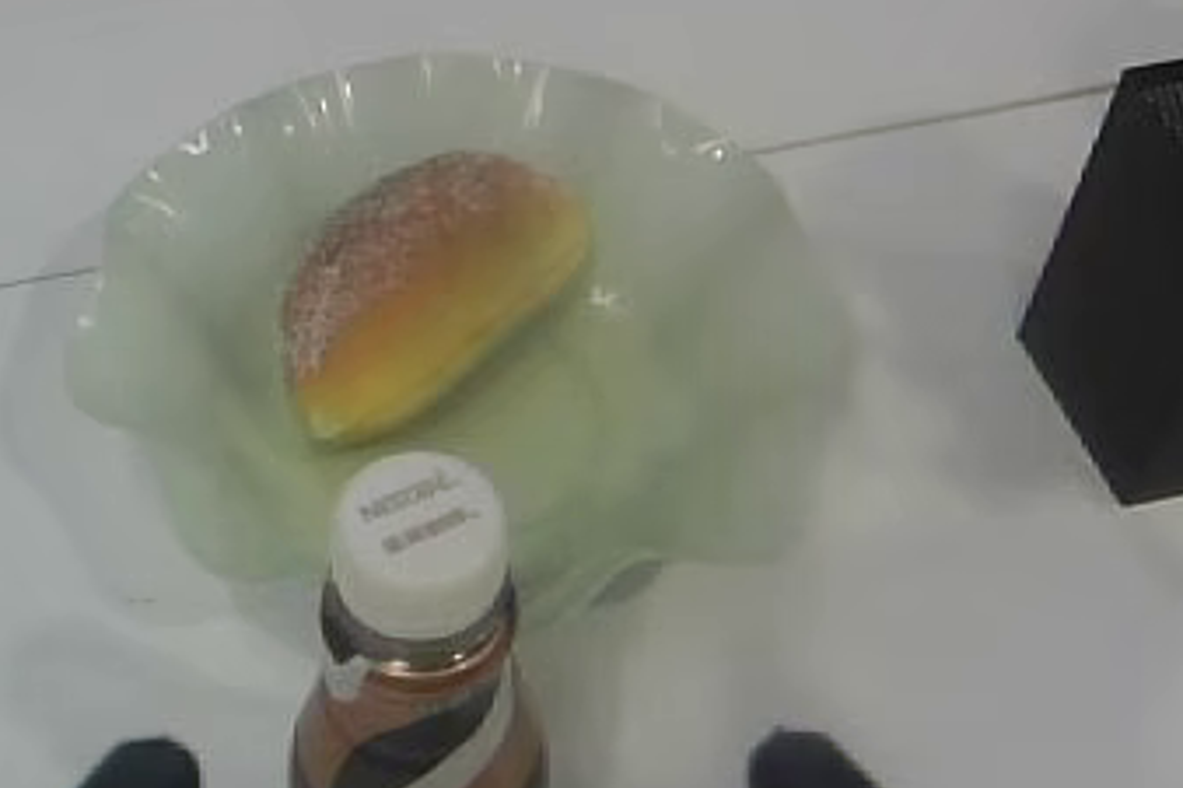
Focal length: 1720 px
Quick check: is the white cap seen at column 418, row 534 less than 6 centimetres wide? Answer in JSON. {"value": true}
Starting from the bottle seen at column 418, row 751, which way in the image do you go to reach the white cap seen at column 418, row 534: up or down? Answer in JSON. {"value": "up"}
